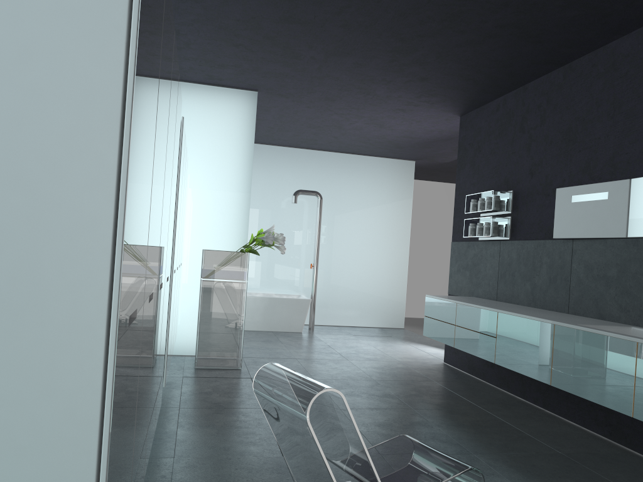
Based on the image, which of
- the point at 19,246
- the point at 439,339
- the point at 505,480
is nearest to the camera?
the point at 19,246

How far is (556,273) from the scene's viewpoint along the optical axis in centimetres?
599

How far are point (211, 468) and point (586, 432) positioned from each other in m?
3.63

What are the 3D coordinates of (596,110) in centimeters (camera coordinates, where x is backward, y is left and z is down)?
(-558, -276, -143)

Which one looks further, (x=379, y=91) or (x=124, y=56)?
(x=379, y=91)

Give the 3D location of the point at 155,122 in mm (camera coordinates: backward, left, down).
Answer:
(-2002, 597, -469)

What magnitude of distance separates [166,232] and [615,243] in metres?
4.15

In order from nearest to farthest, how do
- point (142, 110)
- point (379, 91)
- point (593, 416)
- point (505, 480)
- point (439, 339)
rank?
point (142, 110) → point (505, 480) → point (593, 416) → point (439, 339) → point (379, 91)

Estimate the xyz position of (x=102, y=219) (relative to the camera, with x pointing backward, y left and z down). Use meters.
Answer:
(-1.35, 0.53, -0.08)

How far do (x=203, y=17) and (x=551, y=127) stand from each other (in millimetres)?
3948

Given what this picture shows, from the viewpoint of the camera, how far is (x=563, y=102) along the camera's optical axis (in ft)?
20.0

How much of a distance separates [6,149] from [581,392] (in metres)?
4.43

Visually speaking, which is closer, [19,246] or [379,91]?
[19,246]

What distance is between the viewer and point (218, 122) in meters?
7.77

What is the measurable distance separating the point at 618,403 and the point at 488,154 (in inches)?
171

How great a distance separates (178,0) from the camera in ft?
17.0

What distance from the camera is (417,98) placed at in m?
7.76

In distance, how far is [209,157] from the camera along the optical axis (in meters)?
7.75

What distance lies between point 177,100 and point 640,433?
4.59m

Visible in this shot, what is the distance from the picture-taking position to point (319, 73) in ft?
22.8

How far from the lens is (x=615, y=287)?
5.14m

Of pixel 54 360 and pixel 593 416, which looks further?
pixel 593 416

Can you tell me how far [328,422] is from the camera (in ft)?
10.1
